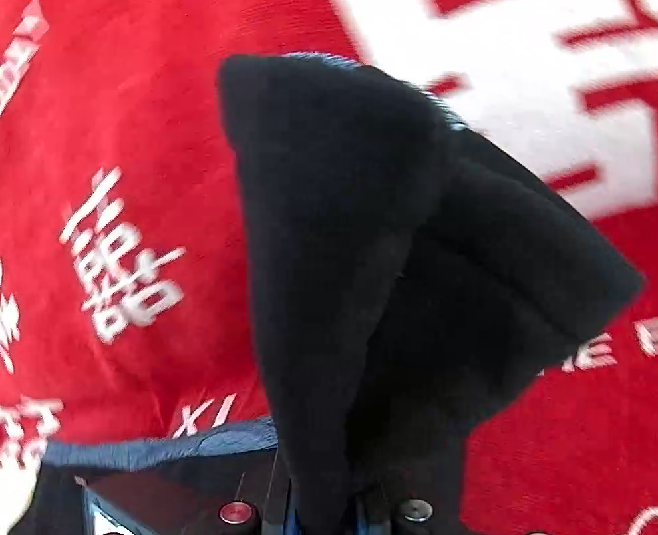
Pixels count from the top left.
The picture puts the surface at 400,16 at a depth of 19.0 centimeters.
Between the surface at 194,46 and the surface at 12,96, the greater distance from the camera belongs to the surface at 12,96.
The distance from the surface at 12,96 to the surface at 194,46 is 18.9 centimeters.
